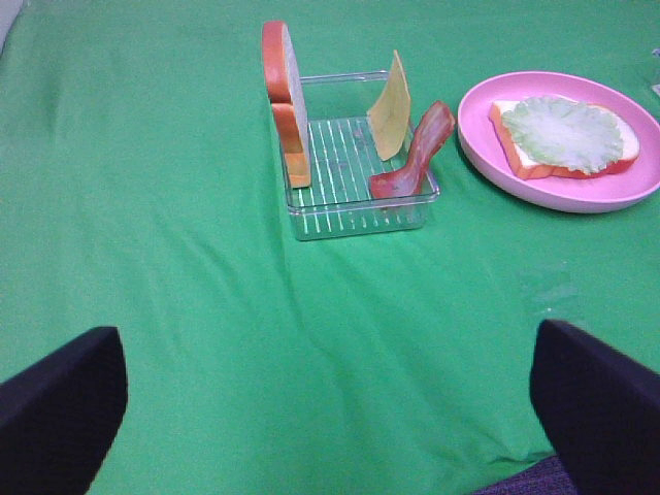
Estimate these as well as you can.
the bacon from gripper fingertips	362 mm
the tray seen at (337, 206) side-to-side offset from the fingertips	13 mm right
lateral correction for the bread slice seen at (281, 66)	Left
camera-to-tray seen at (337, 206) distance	438 mm
